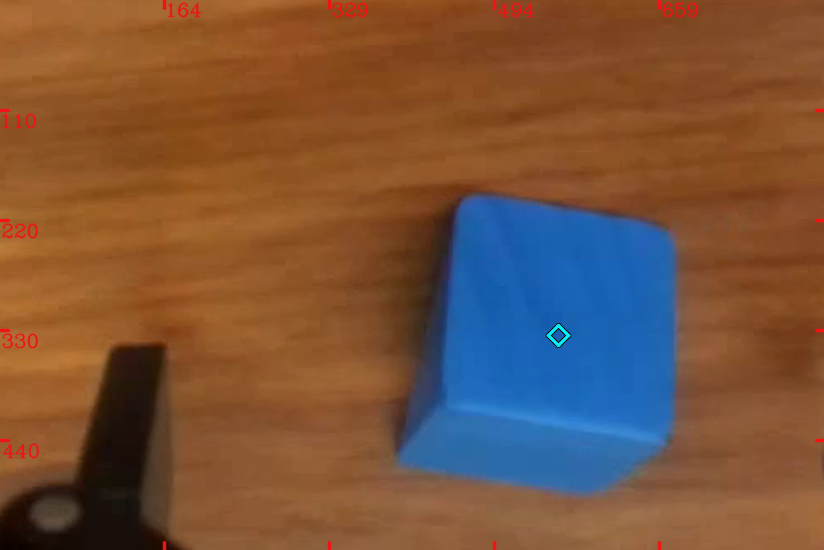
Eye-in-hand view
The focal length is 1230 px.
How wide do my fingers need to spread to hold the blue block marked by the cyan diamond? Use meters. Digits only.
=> 0.031
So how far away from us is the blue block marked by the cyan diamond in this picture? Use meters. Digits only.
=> 0.156
